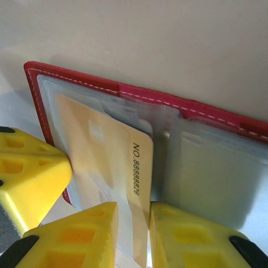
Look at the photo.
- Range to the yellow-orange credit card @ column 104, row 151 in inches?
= 3.7
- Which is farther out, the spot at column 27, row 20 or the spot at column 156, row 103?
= spot at column 27, row 20
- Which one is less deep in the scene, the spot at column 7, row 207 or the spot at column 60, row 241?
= spot at column 60, row 241
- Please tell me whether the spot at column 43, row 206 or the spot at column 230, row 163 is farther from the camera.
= spot at column 43, row 206
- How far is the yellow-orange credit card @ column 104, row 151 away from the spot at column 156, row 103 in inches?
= 1.3
